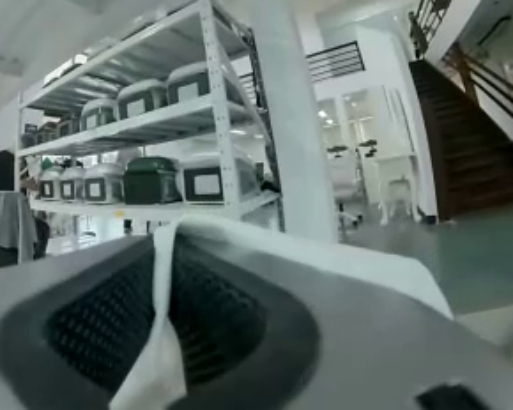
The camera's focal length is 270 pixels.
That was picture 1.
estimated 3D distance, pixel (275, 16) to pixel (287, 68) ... 0.30 meters.
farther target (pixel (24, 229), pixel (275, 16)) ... Pixel (275, 16).
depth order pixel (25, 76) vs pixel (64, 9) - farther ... Pixel (25, 76).
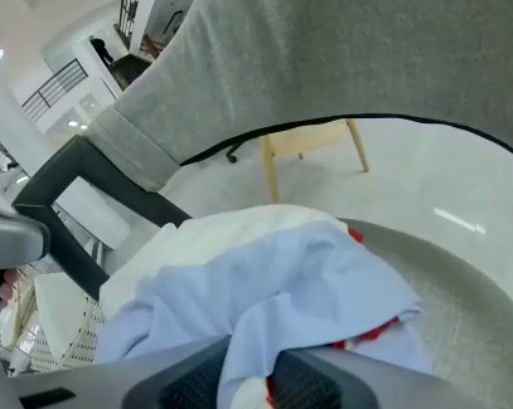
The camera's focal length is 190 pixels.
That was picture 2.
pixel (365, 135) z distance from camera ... 1.14 meters.
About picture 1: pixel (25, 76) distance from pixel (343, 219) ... 4.76 meters.
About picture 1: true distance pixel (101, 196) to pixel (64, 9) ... 2.00 meters.
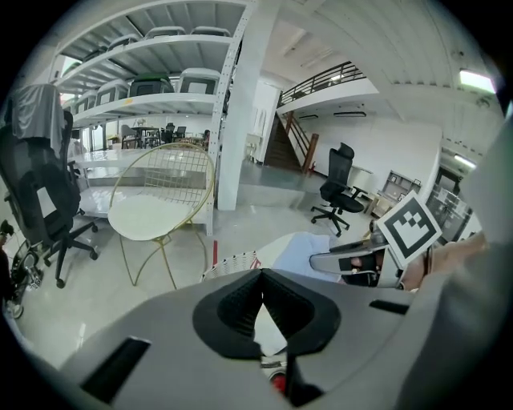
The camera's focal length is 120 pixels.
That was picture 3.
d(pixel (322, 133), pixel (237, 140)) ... 4.78 meters.
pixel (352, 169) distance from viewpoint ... 2.97 meters.
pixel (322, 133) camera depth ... 4.11 meters.
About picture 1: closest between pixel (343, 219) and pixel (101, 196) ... Pixel (101, 196).
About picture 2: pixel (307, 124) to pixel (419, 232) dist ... 0.65 meters.
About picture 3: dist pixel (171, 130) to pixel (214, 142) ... 6.26 meters.
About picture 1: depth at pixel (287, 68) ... 1.23 meters.
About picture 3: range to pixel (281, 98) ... 5.01 meters.
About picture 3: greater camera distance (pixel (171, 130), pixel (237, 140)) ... Pixel (171, 130).
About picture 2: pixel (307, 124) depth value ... 0.21 meters.
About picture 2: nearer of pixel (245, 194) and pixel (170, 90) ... Pixel (170, 90).
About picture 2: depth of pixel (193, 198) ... 1.40 meters.
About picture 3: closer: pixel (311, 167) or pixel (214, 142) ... Pixel (214, 142).
